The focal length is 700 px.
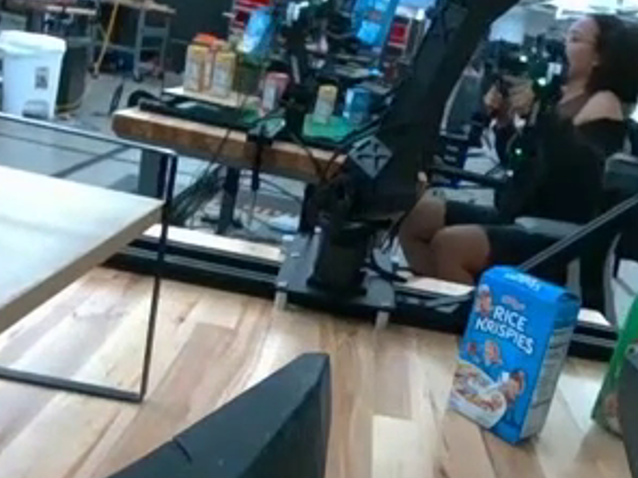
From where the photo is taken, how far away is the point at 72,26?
507.0 cm

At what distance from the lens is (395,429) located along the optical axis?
0.53m

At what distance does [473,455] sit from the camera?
0.51 metres

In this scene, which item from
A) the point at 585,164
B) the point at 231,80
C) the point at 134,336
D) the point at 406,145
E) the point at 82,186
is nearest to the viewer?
the point at 82,186

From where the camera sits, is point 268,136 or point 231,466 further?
point 268,136

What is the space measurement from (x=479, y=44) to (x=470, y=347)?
29.3 cm

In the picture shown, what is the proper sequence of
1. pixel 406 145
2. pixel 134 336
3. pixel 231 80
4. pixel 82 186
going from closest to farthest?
pixel 82 186 → pixel 134 336 → pixel 406 145 → pixel 231 80

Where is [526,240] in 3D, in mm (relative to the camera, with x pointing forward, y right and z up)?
(1778, 547, -2)

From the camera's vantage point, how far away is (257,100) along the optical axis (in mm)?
2081

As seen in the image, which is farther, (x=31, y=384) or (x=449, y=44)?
(x=449, y=44)

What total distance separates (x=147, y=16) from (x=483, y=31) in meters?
4.68

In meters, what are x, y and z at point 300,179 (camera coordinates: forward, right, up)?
(1.680, -0.037, 0.139)

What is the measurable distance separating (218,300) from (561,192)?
4.185 feet

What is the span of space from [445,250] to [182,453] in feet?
6.06

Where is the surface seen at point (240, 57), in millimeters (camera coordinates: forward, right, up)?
(2072, -216, 520)

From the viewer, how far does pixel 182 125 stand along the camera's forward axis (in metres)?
1.75

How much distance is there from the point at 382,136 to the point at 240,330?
9.24 inches

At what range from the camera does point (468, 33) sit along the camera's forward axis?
0.64m

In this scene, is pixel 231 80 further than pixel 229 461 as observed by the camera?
Yes

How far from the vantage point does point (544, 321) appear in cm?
50.8

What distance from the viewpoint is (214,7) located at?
4.83m

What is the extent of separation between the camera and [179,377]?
22.06 inches

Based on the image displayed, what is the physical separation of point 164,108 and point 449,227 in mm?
821
